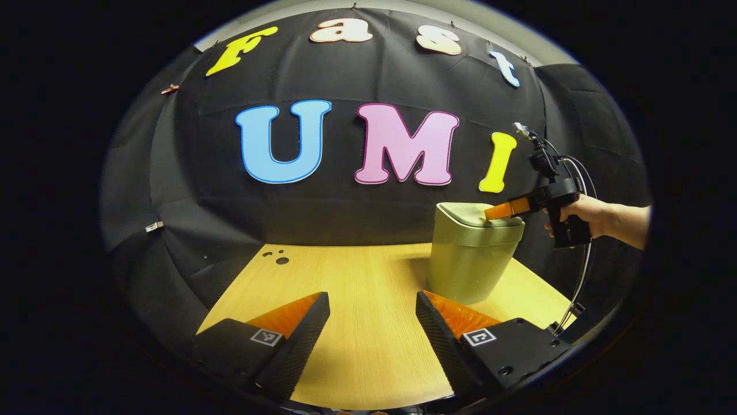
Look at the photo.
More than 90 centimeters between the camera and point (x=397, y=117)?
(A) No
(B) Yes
A
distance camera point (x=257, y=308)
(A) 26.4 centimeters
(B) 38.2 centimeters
B
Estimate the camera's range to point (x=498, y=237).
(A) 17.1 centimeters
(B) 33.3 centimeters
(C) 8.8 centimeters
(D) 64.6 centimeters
B
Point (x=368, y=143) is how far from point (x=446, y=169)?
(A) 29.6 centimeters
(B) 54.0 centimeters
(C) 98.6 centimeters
A
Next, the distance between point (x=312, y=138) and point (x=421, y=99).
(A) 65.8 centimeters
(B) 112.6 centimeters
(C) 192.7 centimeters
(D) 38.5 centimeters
D
